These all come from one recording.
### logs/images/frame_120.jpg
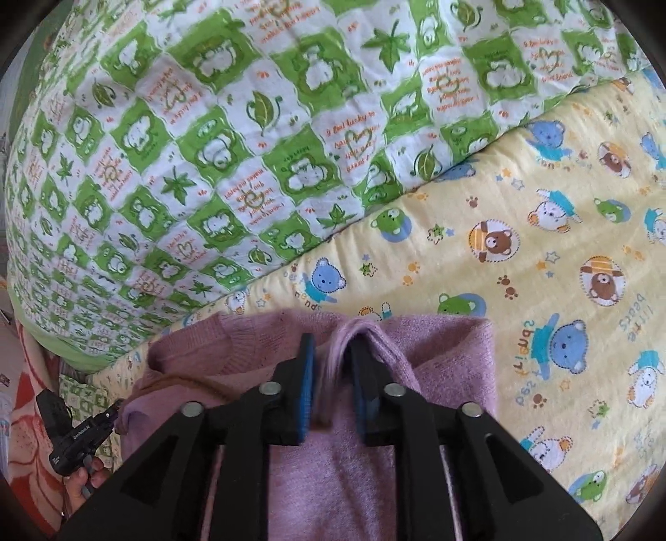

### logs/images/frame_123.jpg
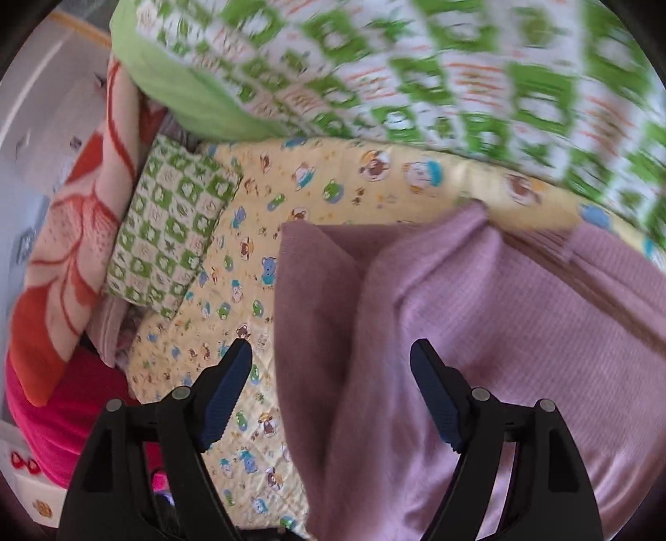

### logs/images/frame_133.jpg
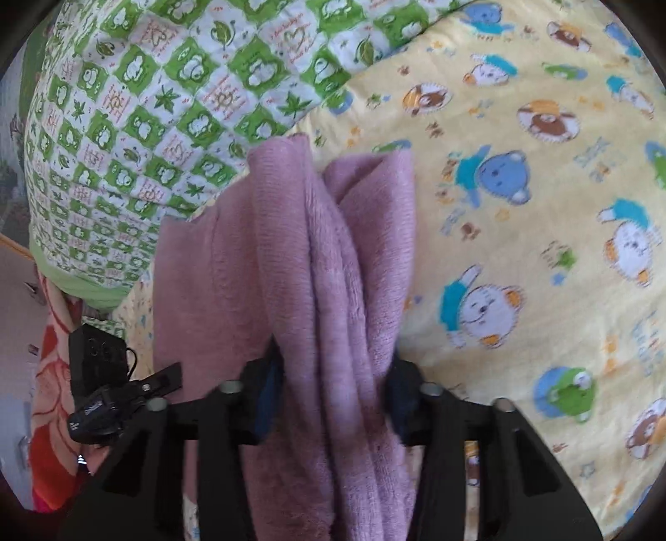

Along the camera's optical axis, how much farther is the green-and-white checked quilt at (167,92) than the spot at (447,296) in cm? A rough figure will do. The distance from the camera to the green-and-white checked quilt at (167,92) exceeds that to the spot at (447,296) by 5 centimeters.
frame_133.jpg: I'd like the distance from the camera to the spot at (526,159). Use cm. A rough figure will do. The camera depth at the spot at (526,159) is 8 centimeters.
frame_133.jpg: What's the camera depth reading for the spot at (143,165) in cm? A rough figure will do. Looking through the camera, the spot at (143,165) is about 20 centimeters away.
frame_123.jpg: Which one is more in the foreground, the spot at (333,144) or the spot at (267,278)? Checking the spot at (333,144) against the spot at (267,278), the one with less depth is the spot at (333,144).
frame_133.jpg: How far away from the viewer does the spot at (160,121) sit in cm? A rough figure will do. The spot at (160,121) lies at roughly 17 centimeters from the camera.
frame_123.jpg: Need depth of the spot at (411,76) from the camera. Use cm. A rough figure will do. The spot at (411,76) is at a depth of 15 centimeters.
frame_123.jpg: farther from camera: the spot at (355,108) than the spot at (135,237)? nope
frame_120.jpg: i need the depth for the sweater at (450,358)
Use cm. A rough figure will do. Looking through the camera, the sweater at (450,358) is about 10 centimeters away.
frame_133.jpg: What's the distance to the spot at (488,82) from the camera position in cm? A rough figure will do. The spot at (488,82) is at a depth of 9 centimeters.
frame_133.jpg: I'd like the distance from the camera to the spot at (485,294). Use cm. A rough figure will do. The spot at (485,294) sits 8 centimeters from the camera.
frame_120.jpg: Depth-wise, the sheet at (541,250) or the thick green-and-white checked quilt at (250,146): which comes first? Of the sheet at (541,250) and the thick green-and-white checked quilt at (250,146), the shallower in depth is the sheet.
